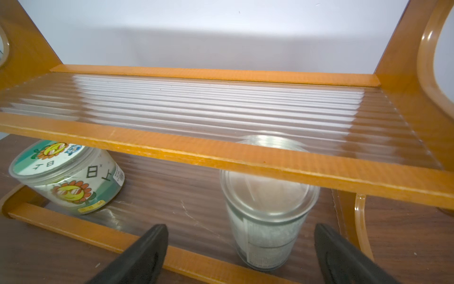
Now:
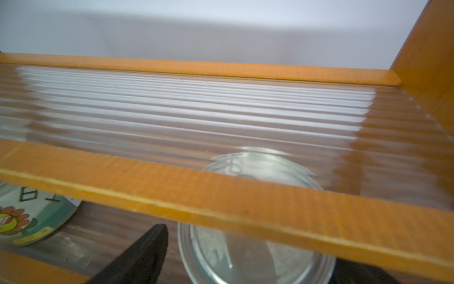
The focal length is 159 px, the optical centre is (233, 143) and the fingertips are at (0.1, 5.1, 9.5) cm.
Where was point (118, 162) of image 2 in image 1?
[181, 138]
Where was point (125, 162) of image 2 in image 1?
[185, 138]
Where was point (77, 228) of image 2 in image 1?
[123, 203]
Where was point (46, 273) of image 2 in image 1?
[104, 233]
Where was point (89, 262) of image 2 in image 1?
[133, 227]
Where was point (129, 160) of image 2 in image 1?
[187, 137]
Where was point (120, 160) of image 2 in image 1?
[181, 137]
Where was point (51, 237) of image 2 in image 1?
[103, 209]
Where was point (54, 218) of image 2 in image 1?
[106, 193]
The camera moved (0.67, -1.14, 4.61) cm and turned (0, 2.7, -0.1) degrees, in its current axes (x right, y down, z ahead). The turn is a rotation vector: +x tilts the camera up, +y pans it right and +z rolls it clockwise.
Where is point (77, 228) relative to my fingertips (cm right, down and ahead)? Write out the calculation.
Match in image 1: (123, 203)
Lens distortion: small
Corrected for the turn = (123, 203) rotated by (0, -2.7, 0.1) degrees = (111, 205)
Disparity in x = 111 - 77 = 34 px
Pixels from centre = 111 - 233 = -122 px
Depth = (focal length * move right - pixels from centre * move ahead) / disparity = (159 * 0.67 - (-122) * 4.61) / 34 = (106.53 - (-562.42)) / 34 = 668.95 / 34 = 19.7 cm
Right of the camera ≈ -19.5 cm
Down from the camera ≈ 9.9 cm
From the fingertips = (right, down, depth) - fingertips = (-19.5, 9.9, 19.7) - (0.1, 5.1, 9.5) = (-19.6, 4.8, 10.2) cm
Would closing now pinch that exact spot? no
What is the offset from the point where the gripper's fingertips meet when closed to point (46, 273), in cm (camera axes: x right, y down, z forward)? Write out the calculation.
Match in image 1: (104, 233)
Lens distortion: small
Corrected for the turn = (104, 233) rotated by (0, -2.7, 0.1) degrees = (91, 236)
Disparity in x = 91 - 46 = 45 px
Pixels from centre = 91 - 233 = -142 px
Depth = (focal length * move right - pixels from centre * move ahead) / disparity = (159 * 0.67 - (-142) * 4.61) / 45 = (106.53 - (-654.62)) / 45 = 761.15 / 45 = 16.9 cm
Right of the camera ≈ -20.0 cm
Down from the camera ≈ 12.8 cm
From the fingertips = (right, down, depth) - fingertips = (-20.0, 12.8, 16.9) - (0.1, 5.1, 9.5) = (-20.1, 7.7, 7.4) cm
Would closing now pinch that exact spot? no
